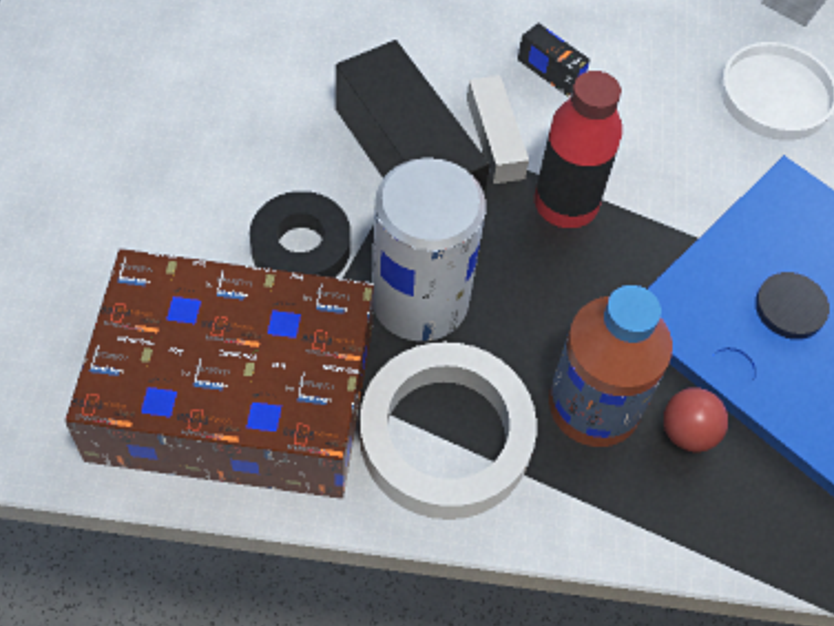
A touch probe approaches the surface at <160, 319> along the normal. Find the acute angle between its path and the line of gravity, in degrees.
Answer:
0 degrees.
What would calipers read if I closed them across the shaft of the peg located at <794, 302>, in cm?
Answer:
4.8 centimeters.
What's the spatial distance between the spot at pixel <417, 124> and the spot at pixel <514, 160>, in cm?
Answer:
7.7 centimeters.
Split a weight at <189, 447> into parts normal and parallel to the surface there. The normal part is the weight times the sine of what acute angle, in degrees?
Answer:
2 degrees.
